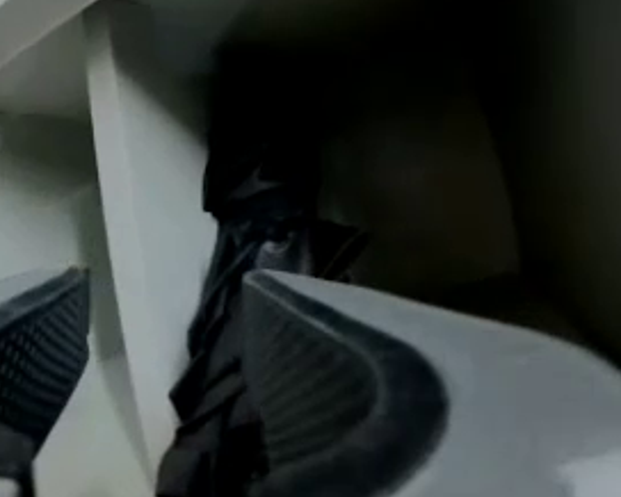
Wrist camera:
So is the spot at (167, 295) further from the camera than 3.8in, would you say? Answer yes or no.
yes
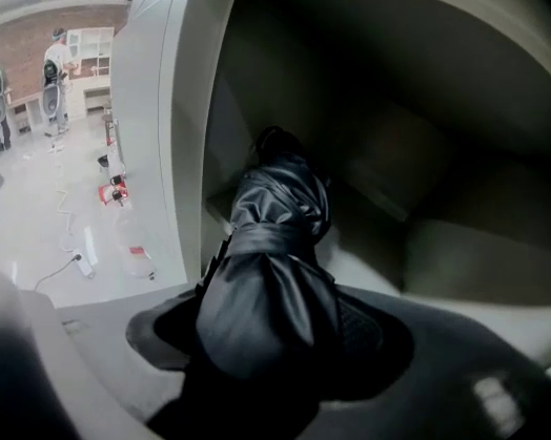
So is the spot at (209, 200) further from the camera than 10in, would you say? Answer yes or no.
no
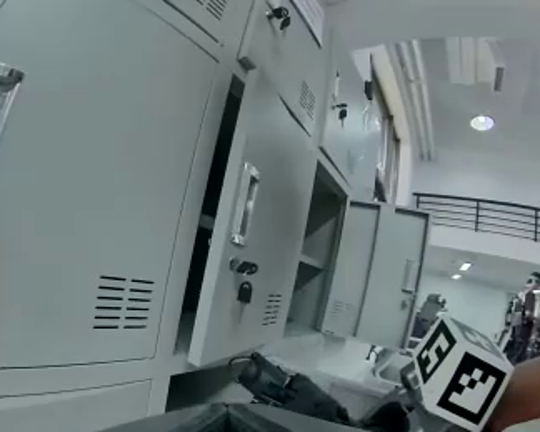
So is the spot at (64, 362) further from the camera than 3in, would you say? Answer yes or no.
yes
